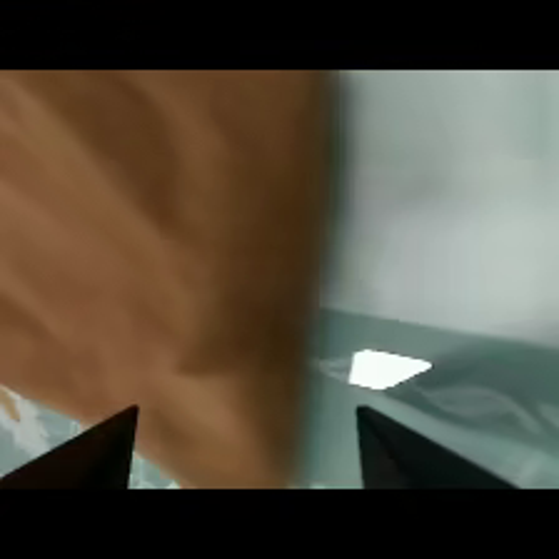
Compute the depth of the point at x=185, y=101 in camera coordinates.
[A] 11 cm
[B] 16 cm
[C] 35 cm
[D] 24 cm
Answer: B
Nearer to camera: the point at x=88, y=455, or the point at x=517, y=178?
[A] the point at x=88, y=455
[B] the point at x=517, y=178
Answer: B
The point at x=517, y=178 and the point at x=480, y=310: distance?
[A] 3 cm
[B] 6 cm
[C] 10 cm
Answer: A
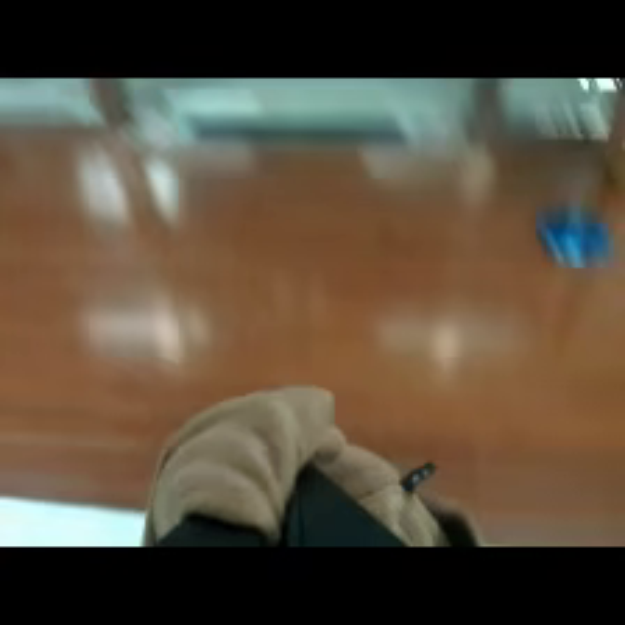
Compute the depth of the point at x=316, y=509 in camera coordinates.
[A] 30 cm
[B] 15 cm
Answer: B
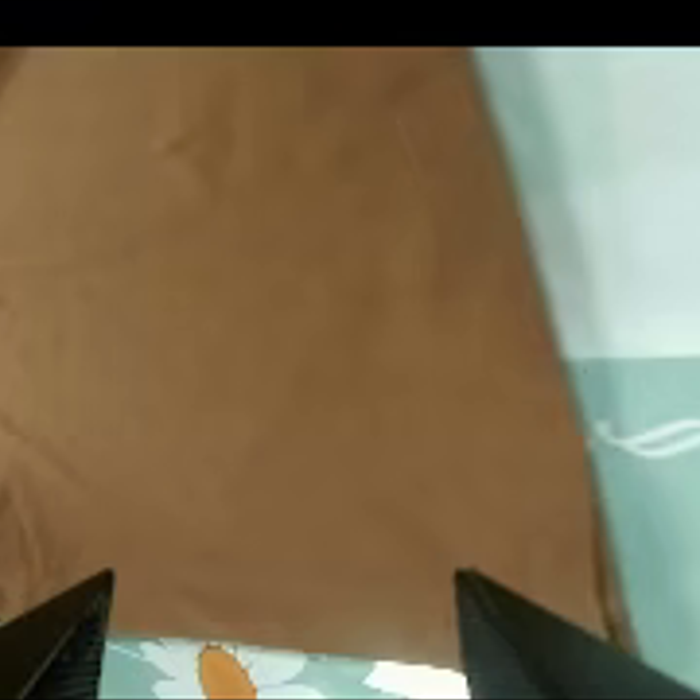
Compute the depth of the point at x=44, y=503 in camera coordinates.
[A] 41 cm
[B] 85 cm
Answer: A
